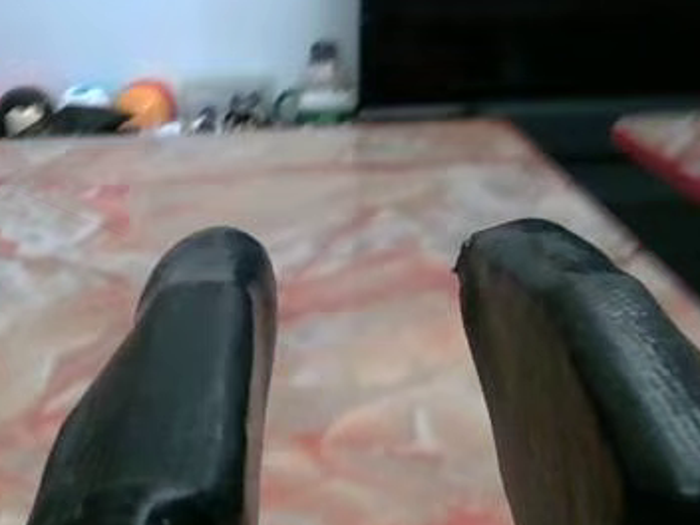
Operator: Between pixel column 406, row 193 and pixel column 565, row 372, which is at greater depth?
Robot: pixel column 406, row 193
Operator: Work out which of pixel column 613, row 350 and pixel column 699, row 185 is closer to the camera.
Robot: pixel column 613, row 350
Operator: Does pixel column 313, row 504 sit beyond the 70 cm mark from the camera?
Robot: no
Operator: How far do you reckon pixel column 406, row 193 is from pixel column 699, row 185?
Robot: 24.3 cm
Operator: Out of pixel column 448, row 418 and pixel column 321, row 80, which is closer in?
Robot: pixel column 448, row 418
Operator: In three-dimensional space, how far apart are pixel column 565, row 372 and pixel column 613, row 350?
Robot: 0.5 cm
